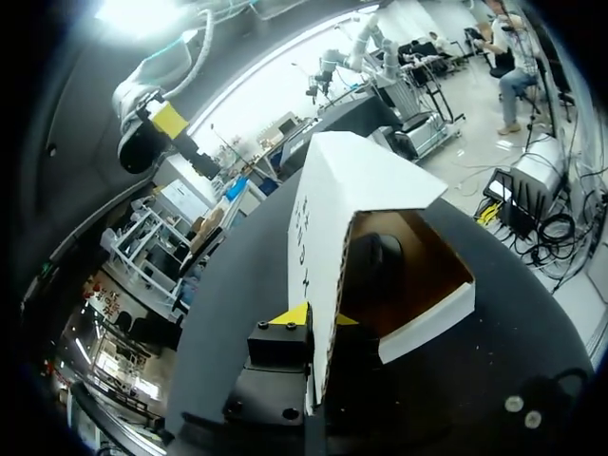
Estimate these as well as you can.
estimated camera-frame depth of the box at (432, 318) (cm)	10.9
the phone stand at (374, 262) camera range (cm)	19.7
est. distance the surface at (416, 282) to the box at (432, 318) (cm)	5.0
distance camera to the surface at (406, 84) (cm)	126.8
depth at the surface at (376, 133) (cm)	112.9
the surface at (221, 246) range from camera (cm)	75.7
